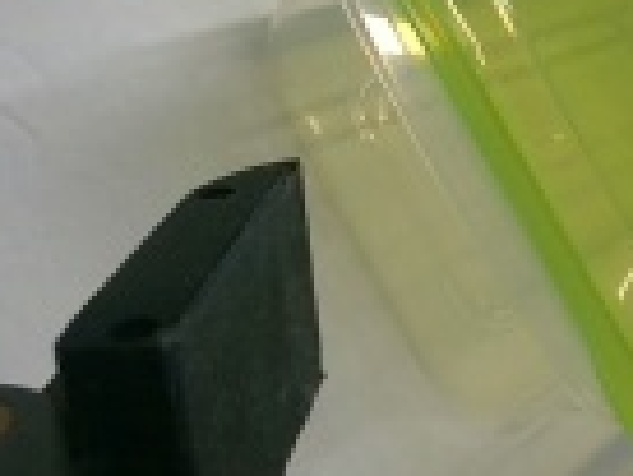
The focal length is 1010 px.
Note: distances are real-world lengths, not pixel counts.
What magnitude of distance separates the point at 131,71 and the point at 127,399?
0.343 feet

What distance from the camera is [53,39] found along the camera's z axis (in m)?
0.168

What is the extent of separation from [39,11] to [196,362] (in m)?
0.105

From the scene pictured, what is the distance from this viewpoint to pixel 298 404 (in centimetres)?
11.0

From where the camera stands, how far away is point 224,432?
0.085 metres

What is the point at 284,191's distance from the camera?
10.6 centimetres

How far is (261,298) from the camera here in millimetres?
96

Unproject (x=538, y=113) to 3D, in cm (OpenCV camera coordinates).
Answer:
(3.3, -1.9, 14.7)

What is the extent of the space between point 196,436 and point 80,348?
1.0cm

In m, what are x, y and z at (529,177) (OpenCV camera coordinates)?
(0.029, -0.008, 0.134)

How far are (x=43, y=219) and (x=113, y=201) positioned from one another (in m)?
0.011

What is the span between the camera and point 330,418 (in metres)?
0.164

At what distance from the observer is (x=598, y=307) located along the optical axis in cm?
13.2

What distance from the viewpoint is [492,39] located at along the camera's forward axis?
0.149 m

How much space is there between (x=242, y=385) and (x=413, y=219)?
0.342ft

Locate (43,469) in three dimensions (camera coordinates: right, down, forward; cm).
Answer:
(-1.7, 1.5, 7.1)

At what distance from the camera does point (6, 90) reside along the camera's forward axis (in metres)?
0.160
